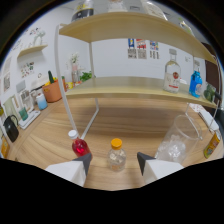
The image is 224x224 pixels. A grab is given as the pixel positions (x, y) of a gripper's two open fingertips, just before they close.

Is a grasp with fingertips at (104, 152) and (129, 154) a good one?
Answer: Yes

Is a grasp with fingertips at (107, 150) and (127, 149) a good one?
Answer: Yes

